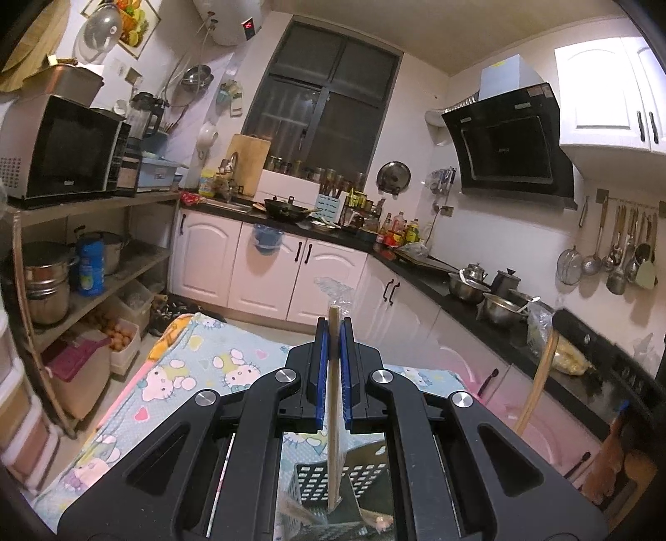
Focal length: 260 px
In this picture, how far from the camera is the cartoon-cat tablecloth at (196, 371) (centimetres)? roughly 41.0 cm
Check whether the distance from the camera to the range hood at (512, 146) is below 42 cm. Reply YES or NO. NO
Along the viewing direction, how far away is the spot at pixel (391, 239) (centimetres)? roughly 185.7 cm
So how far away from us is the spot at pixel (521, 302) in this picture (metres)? roughly 0.858 m
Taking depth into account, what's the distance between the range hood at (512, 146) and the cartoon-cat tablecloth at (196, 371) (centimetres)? roughly 155.8 cm
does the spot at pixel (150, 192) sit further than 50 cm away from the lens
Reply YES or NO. YES
